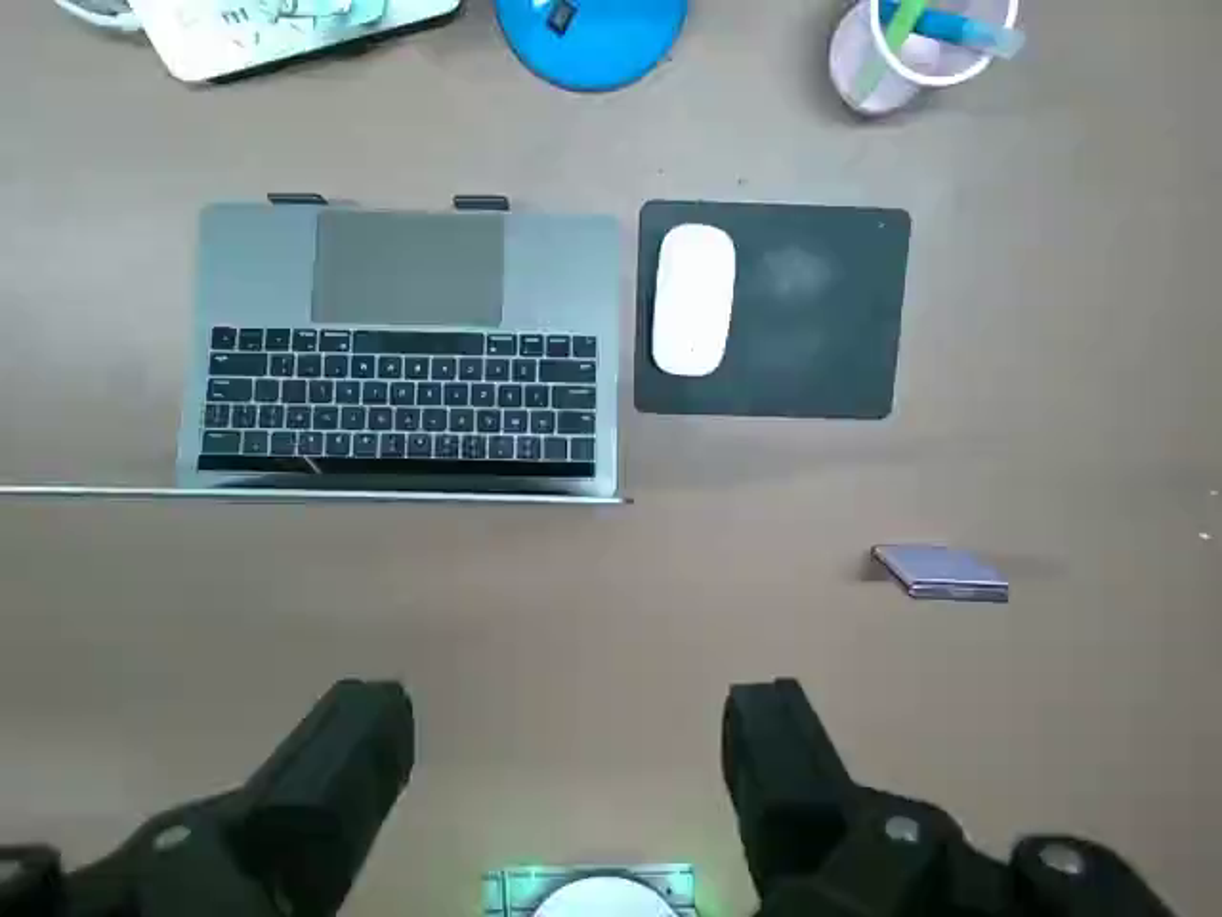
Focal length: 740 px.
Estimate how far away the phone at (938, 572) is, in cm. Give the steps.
True span: about 8.3 cm
Edge pixels: (887, 570), (1004, 575)
Span in pixels = sqrt((1004 - 887)^2 + (575 - 570)^2) = 117 px
Depth = focal length * true span / span in pixels = 740 * 8.3 / 117 = 52.5 cm
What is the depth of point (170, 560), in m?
0.62
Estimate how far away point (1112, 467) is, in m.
0.61
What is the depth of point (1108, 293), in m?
0.58
